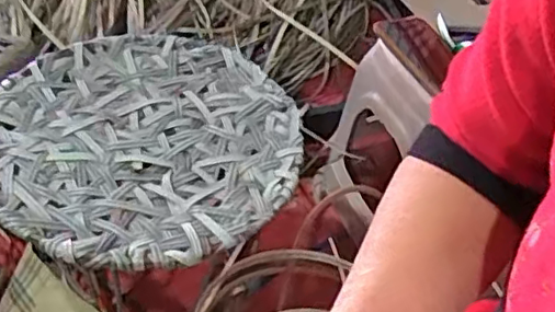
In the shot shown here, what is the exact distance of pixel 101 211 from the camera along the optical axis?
2.099ft

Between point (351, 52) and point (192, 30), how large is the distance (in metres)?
0.309

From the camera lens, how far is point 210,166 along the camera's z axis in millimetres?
701

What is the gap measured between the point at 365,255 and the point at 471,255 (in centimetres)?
5.7

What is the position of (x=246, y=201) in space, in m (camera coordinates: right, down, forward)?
(-0.032, 0.047, 0.668)

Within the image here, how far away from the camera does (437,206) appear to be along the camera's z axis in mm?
357

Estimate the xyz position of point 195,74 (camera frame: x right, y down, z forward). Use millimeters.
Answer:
(-100, -99, 801)

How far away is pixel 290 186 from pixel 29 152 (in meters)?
0.277

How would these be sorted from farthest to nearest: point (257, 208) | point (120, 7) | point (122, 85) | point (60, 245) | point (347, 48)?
1. point (347, 48)
2. point (120, 7)
3. point (122, 85)
4. point (257, 208)
5. point (60, 245)

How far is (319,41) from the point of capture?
1.172m

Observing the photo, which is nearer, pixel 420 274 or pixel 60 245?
pixel 420 274

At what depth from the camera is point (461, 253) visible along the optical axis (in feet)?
1.166

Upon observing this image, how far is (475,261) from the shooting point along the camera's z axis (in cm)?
35.8

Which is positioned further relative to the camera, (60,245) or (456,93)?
(60,245)

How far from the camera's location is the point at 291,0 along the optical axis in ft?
3.837

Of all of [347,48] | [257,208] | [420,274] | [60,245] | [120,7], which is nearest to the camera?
[420,274]

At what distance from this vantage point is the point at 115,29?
1.061 m

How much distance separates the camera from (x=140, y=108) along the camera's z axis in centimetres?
75.0

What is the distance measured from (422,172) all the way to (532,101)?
8.8cm

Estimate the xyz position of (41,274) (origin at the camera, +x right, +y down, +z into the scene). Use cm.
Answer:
(-26.3, 13.2, 72.2)

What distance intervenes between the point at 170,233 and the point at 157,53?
0.287 m

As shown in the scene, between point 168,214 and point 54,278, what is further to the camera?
point 54,278

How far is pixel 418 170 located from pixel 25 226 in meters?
0.397
